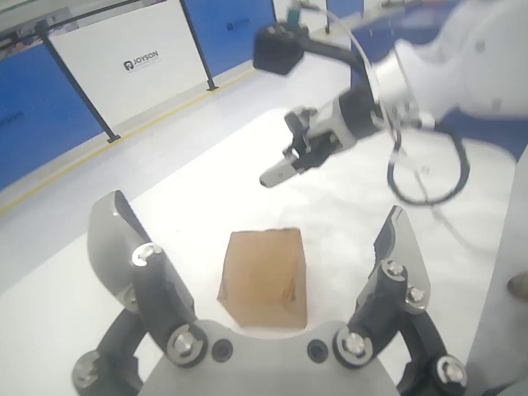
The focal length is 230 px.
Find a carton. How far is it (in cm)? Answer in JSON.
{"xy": [263, 276], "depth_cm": 21.4}
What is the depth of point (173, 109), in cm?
286.4
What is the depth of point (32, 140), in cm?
202.2
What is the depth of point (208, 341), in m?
0.060
